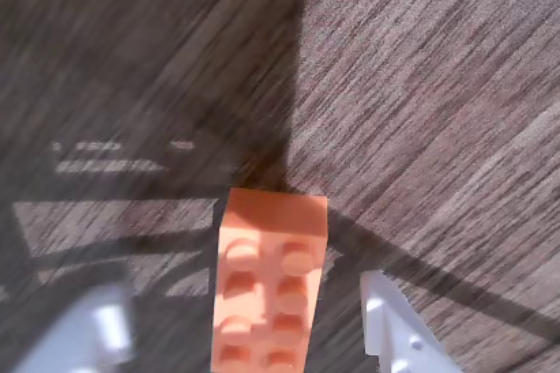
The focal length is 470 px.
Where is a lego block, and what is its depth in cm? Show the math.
Location: (267, 287)
Endpoints: (216, 281), (319, 289)
Span in pixels = sqrt((319 - 216)^2 + (289 - 281)^2) = 103 px
Real span: about 1.8 cm
Distance = focal length * real span / span in pixels = 470 * 1.8 / 103 = 8.2 cm
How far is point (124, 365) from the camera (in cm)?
10.8
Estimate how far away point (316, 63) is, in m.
0.080
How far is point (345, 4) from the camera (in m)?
0.076
